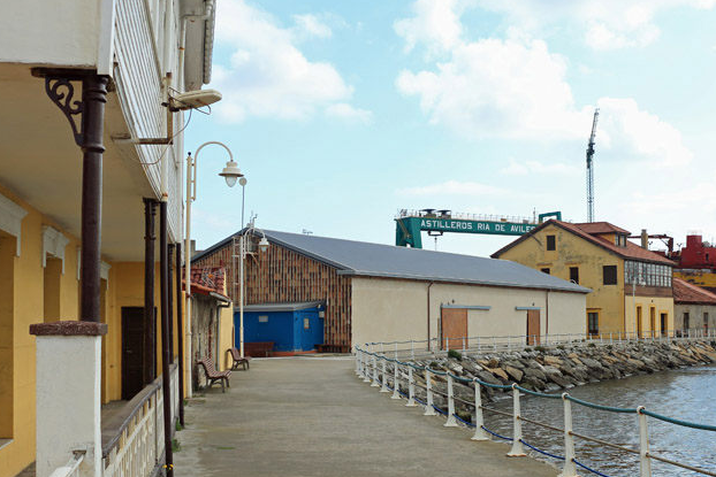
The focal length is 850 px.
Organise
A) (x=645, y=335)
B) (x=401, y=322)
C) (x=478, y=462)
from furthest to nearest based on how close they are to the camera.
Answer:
(x=645, y=335), (x=401, y=322), (x=478, y=462)

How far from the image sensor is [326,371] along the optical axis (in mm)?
26179

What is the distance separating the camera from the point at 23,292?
399 inches

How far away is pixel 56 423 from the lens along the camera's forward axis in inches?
173

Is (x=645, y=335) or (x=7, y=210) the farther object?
(x=645, y=335)

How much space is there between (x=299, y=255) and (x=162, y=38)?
90.7 ft

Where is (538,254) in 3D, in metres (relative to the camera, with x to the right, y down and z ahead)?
(12.29, 1.10, 57.48)

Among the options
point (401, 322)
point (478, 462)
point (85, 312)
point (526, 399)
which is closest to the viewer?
point (85, 312)

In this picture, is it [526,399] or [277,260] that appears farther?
[277,260]

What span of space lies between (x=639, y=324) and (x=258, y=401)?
142ft

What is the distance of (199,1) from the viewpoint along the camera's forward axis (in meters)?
14.4

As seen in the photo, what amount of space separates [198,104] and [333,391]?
12443mm

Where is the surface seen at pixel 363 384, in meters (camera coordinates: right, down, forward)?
(0.14, 3.76, 21.80)

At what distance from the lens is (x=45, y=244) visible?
11.2 m

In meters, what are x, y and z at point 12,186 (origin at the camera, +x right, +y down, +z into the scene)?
(-3.54, -0.52, 9.13)

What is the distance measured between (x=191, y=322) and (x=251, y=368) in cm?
935

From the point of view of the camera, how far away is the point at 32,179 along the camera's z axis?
8706 mm

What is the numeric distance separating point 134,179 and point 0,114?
2592 millimetres

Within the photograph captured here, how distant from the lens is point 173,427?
13290 millimetres

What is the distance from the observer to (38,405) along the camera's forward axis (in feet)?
14.4

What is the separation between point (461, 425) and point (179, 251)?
570 centimetres

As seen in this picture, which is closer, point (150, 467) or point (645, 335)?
point (150, 467)

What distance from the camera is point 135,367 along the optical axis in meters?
17.7
